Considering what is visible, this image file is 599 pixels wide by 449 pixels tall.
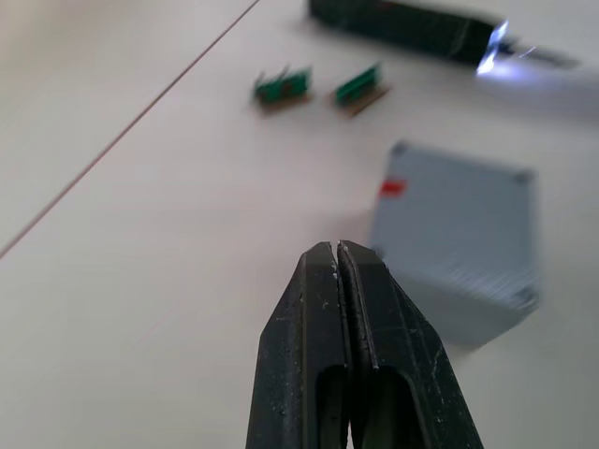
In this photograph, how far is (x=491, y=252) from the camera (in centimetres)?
15.4

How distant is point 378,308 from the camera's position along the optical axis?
0.219 ft

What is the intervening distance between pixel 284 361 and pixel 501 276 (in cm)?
12.1

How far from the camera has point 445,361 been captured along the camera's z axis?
62 mm

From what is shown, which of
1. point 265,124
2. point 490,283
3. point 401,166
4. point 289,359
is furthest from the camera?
point 265,124

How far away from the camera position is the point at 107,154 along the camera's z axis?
272 mm

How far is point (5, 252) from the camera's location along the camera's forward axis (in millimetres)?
230

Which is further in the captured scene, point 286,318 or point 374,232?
point 374,232

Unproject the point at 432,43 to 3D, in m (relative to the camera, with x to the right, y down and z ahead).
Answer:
(0.109, -0.150, 0.303)

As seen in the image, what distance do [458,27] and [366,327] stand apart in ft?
1.006

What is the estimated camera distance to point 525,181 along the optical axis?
0.175m

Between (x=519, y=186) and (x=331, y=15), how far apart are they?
22.8cm

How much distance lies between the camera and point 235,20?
37.0 centimetres

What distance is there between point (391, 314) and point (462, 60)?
1.014 feet

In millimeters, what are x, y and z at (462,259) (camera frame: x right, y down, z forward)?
(67, 15, 152)

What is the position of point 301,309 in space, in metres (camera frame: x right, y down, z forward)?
(0.000, 0.016, 0.068)

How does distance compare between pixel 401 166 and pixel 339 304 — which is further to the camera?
pixel 401 166

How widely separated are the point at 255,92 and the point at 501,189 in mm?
183

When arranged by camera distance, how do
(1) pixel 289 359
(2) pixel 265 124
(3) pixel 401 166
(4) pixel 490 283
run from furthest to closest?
(2) pixel 265 124 > (3) pixel 401 166 > (4) pixel 490 283 > (1) pixel 289 359

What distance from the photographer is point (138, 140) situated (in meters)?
0.279

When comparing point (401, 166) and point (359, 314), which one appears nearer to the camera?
point (359, 314)

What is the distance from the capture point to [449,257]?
15.2cm

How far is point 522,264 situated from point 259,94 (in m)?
0.209
